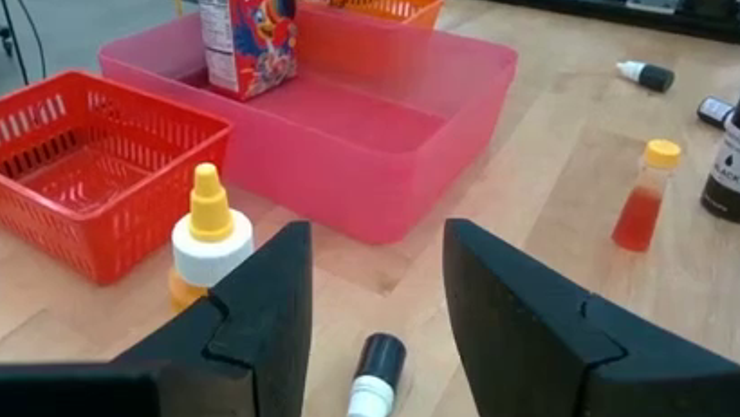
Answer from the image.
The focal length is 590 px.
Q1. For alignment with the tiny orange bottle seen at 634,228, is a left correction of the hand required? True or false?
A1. False.

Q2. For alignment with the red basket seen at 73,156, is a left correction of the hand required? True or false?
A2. True.

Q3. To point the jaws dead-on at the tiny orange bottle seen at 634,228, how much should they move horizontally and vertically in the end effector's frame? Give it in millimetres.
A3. Right 166 mm, then down 104 mm.

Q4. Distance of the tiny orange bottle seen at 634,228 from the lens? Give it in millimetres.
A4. 327 mm.

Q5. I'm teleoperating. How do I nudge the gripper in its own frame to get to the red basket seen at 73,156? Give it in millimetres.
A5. Left 185 mm, then down 96 mm, then forward 282 mm.

